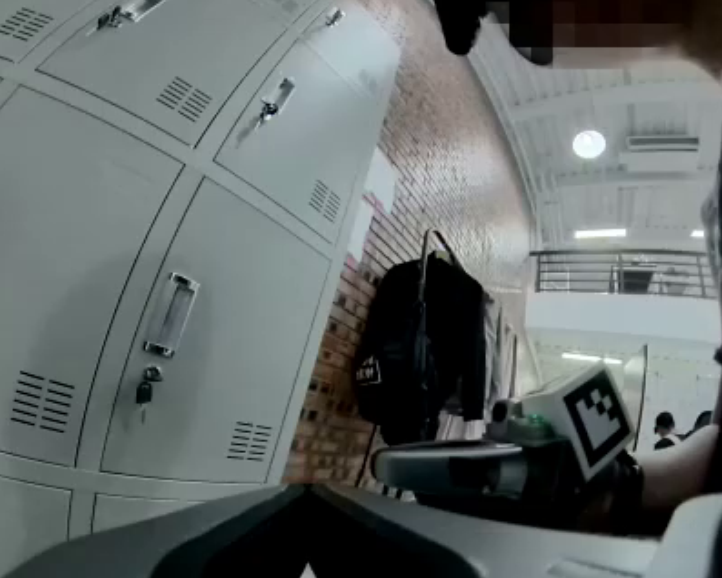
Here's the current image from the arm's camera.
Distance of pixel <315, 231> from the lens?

50.8 centimeters

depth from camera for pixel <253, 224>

40.9 centimeters

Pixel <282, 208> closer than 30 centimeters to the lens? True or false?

false

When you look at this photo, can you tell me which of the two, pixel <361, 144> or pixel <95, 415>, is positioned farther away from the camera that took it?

pixel <361, 144>

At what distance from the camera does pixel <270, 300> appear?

41.5 centimeters

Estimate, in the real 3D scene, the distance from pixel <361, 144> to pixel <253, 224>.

37.4 centimeters

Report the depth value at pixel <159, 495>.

23.3 centimeters

